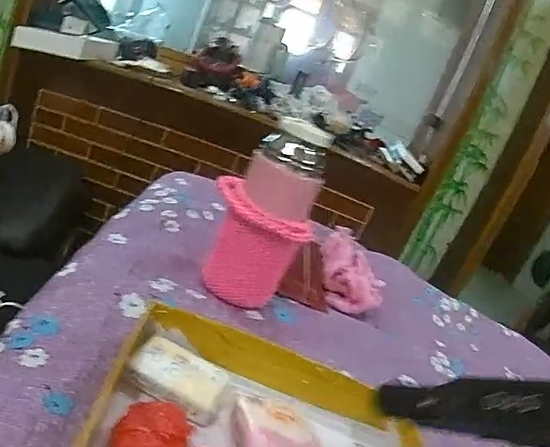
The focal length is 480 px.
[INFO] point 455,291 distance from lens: 144.9 cm
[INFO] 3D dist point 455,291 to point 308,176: 117.7 cm
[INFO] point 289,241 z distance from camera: 43.5 cm
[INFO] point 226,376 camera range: 31.6 cm
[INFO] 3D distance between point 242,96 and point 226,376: 99.1 cm
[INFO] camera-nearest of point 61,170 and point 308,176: point 308,176
